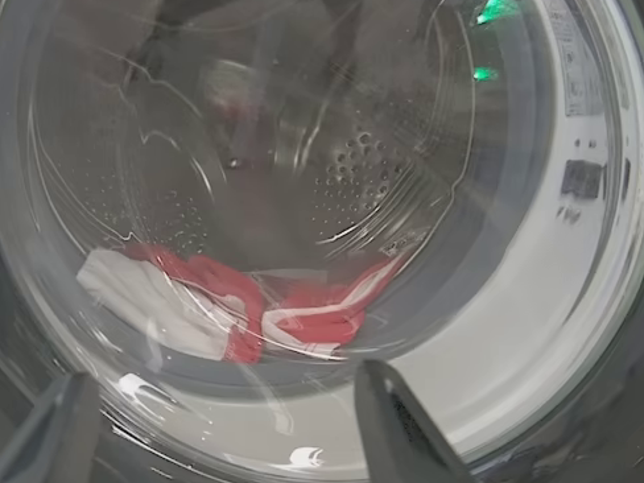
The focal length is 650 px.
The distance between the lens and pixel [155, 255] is thirty-eight centimetres.
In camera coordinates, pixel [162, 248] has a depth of thirty-eight centimetres.
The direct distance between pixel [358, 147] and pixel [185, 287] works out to thirteen centimetres.
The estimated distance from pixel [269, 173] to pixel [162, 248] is eight centimetres.
